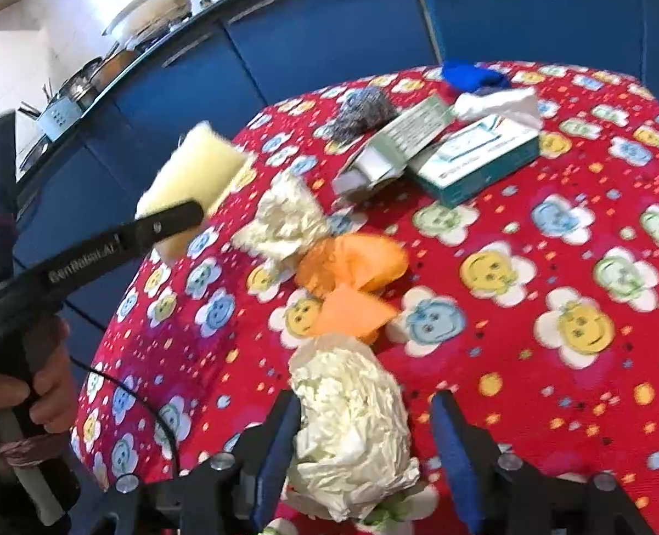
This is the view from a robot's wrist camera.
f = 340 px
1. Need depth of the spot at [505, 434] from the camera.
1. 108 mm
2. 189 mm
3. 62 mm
1
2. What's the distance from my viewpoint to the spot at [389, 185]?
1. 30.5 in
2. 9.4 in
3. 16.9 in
2
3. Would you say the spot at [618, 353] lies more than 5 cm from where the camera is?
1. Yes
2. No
1
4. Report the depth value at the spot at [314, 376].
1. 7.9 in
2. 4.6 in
2
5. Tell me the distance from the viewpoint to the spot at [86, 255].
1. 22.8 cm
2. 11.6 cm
2
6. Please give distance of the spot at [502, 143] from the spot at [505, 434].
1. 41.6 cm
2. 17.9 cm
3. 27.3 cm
2
